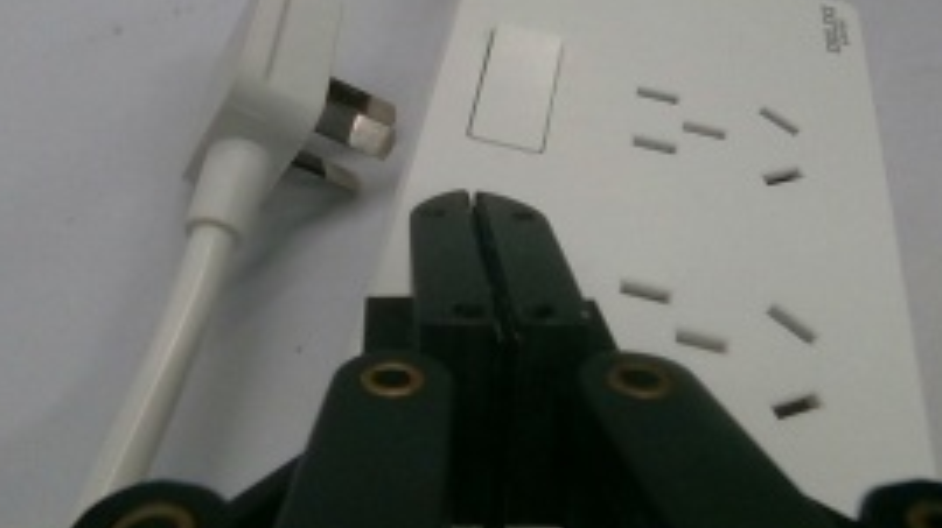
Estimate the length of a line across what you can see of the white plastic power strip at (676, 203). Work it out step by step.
Physical span ≈ 8.4 cm
Edges: (425, 124), (899, 275)
Span in pixels = √((899 − 425)² + (275 − 124)²) = 497 px
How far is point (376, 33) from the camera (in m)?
0.18
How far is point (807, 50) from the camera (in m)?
0.15
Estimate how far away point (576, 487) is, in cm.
7.3
